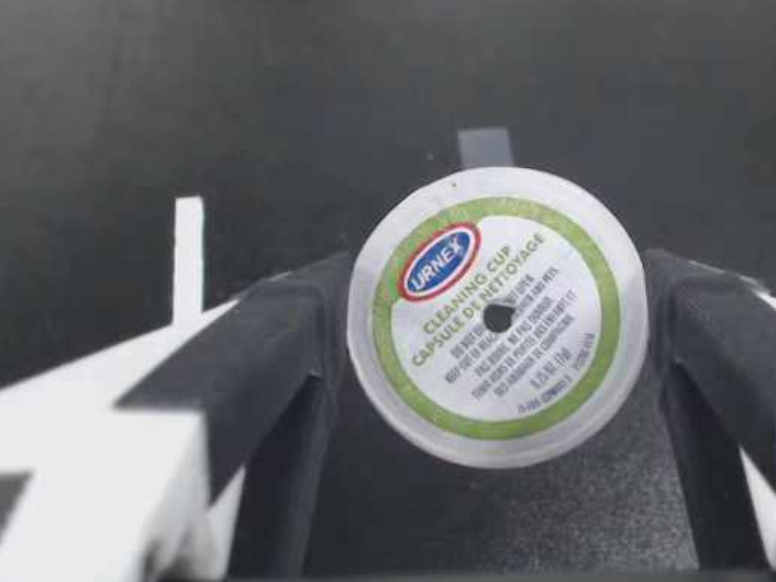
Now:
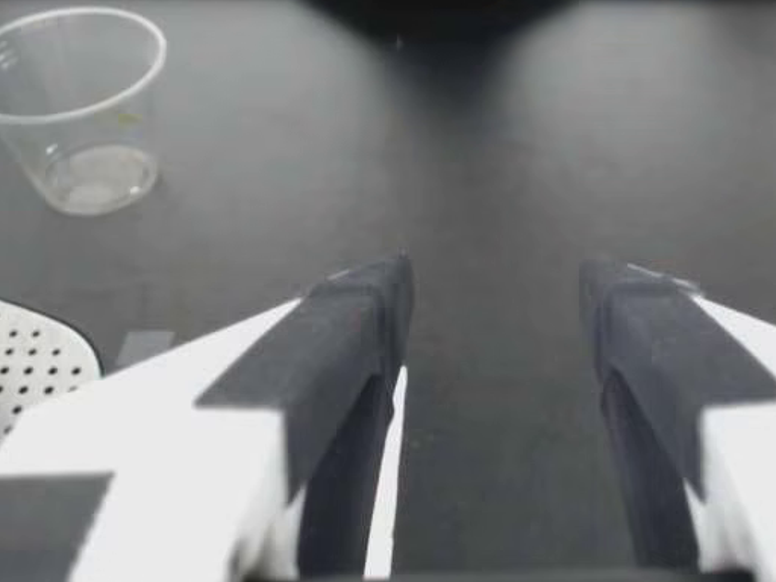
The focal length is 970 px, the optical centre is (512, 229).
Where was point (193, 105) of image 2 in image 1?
out of view
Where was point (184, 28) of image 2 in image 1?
out of view
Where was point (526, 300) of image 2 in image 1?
[341, 98]
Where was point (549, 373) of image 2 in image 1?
[373, 189]
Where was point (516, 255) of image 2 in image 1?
[325, 39]
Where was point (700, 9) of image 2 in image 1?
out of view
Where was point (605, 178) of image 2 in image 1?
out of view
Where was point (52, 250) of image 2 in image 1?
out of view
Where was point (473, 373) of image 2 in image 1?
[282, 196]
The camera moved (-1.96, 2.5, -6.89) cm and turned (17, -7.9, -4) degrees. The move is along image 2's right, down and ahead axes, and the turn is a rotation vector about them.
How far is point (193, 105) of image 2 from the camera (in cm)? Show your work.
In image 1: out of view, so can't triangulate
Depth ≈ 53.5 cm
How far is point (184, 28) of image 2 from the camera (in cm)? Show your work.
In image 1: out of view, so can't triangulate
Depth ≈ 59.2 cm
